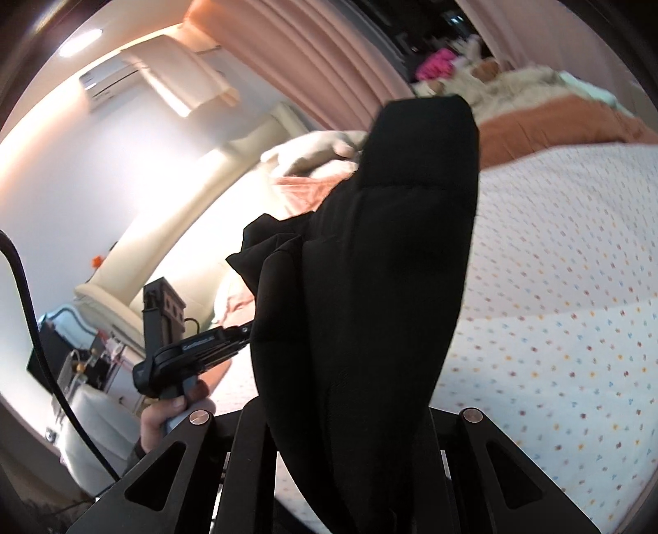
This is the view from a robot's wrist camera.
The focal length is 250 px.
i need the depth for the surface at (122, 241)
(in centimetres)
91.8 centimetres
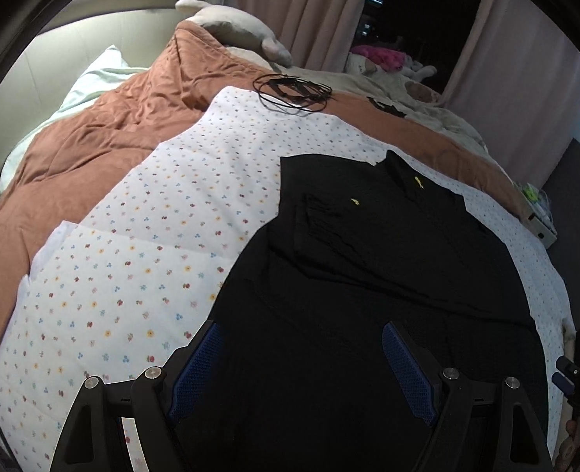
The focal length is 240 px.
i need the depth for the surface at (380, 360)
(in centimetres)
19.8 centimetres
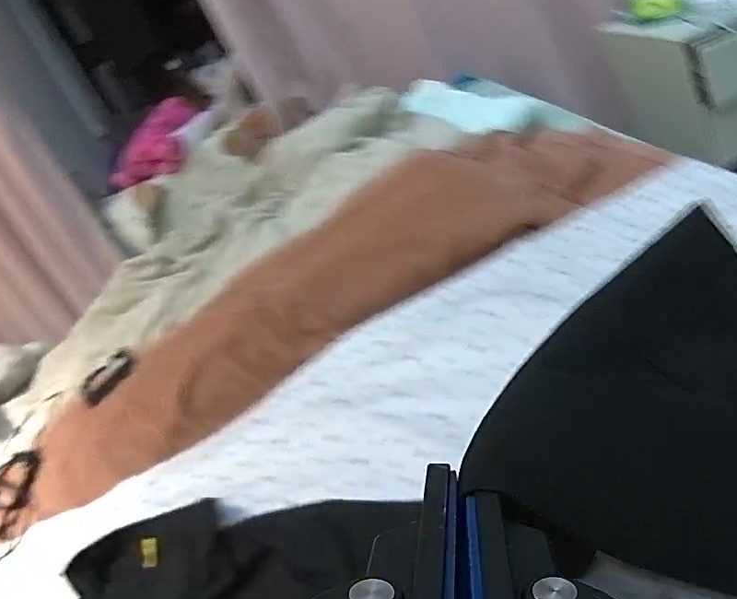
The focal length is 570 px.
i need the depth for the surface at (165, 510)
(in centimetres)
60.6 centimetres
